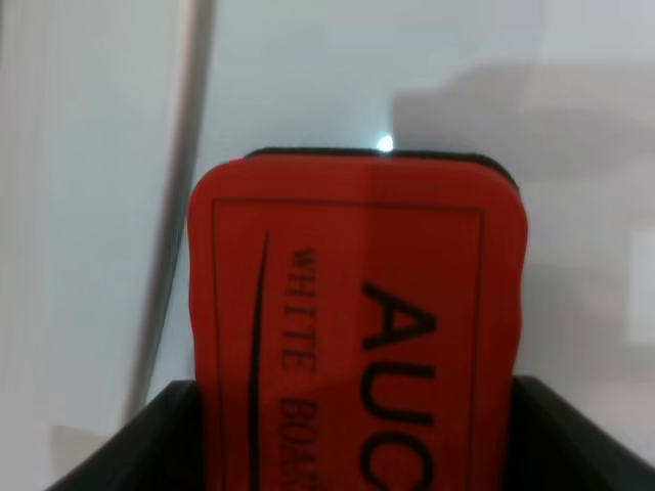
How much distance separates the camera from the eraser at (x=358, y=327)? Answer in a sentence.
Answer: From where the picture was taken, the eraser at (x=358, y=327) is about 3.6 inches away.
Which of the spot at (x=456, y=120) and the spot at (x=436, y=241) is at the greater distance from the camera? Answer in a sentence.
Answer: Ranking the spot at (x=456, y=120) and the spot at (x=436, y=241) by depth, the farther comes out as the spot at (x=456, y=120).
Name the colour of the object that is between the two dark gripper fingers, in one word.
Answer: Red
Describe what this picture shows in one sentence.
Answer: A close-up from above shows a red whiteboard eraser with black lettering between two dark gripper fingers, over a pale, glossy surface.
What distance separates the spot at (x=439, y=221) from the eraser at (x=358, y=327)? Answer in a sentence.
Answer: A string stretched from the spot at (x=439, y=221) to the eraser at (x=358, y=327) would measure 0.8 inches.
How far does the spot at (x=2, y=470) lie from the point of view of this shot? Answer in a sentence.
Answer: Measured from the camera, the spot at (x=2, y=470) is 5.5 inches away.
